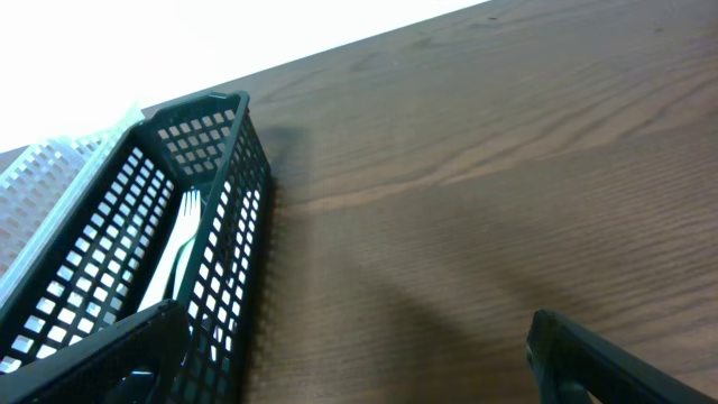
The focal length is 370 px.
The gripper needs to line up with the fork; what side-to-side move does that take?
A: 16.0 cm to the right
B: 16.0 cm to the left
B
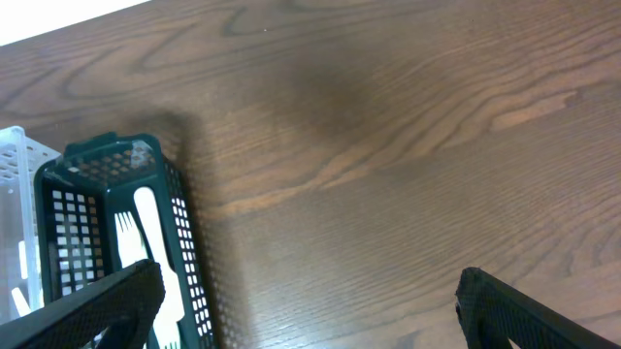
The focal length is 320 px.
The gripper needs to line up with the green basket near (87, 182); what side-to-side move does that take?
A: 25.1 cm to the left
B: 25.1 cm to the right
A
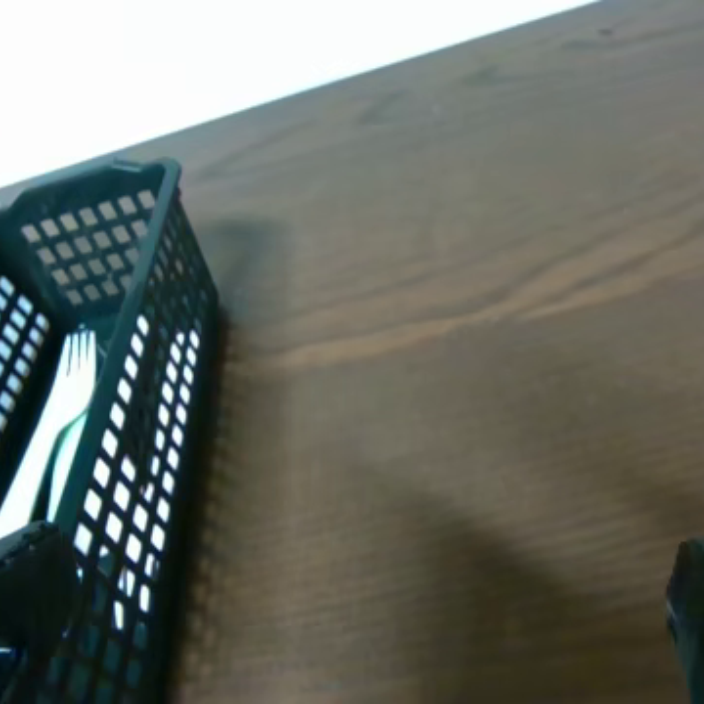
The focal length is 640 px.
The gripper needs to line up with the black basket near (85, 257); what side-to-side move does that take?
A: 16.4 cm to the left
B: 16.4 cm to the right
A
